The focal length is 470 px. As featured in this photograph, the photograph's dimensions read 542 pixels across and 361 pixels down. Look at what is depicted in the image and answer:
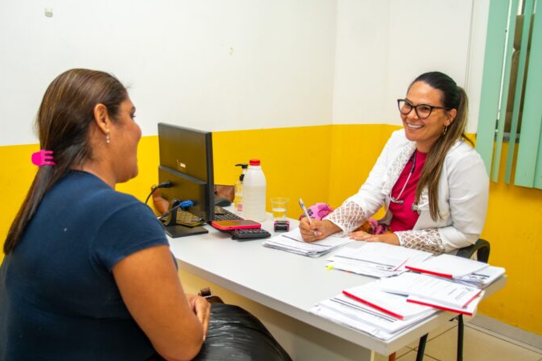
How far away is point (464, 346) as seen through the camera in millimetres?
2586

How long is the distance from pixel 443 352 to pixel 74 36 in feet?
7.91

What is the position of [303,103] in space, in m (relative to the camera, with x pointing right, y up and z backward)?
(0.21, 0.51, -3.09)

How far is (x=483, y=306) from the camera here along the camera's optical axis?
111 inches

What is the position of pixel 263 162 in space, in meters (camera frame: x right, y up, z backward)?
(-0.05, 0.11, -2.90)

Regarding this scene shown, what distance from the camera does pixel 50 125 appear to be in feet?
3.37

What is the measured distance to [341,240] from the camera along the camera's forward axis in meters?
1.81

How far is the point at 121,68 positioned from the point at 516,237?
7.41 feet

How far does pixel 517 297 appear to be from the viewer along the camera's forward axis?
2636 mm

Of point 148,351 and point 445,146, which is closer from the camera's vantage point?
point 148,351

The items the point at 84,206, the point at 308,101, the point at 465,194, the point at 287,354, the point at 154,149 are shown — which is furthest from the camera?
the point at 308,101

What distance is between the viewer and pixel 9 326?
3.17 ft

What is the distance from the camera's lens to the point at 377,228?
2141 millimetres

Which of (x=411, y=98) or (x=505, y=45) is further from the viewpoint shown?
(x=505, y=45)

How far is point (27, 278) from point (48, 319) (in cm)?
9

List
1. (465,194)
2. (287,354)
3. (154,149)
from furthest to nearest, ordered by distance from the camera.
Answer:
1. (154,149)
2. (465,194)
3. (287,354)

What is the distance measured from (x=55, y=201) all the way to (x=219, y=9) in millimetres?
1848

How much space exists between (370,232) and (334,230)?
1.06 feet

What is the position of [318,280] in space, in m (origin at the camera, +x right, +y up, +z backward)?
(0.14, -0.30, -1.41)

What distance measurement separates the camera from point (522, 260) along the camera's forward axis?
102 inches

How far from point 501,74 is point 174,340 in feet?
7.50

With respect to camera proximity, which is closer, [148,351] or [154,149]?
[148,351]

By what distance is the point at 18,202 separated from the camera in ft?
6.39
